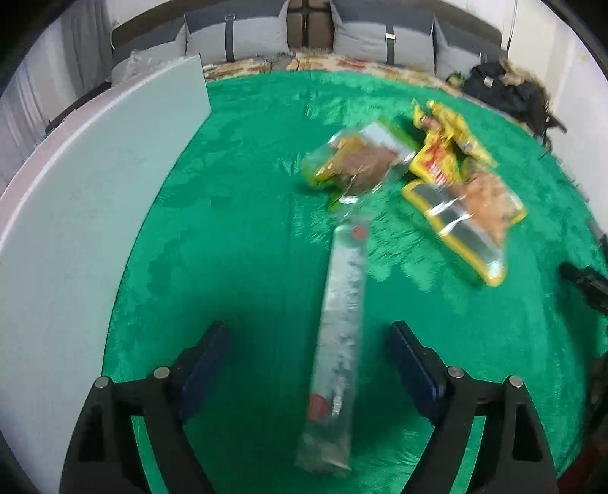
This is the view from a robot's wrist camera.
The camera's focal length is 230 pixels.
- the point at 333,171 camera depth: 6.3 inches.
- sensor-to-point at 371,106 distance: 10.9 inches.
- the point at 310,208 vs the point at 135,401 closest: The point at 135,401.
